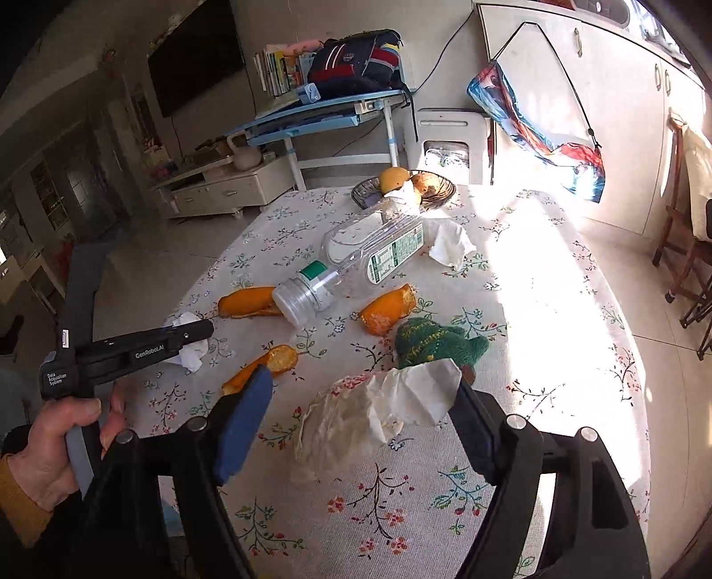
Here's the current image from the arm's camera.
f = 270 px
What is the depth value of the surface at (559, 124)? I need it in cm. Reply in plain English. The estimated depth of the surface at (559, 124) from the camera is 64.5 centimeters.
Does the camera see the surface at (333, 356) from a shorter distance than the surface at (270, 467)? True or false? False.
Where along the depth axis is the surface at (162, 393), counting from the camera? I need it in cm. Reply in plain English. Seen from the camera, the surface at (162, 393) lies at a depth of 20.5 centimeters.
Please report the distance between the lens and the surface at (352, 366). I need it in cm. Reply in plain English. In this image, the depth of the surface at (352, 366) is roughly 20.2 centimeters.
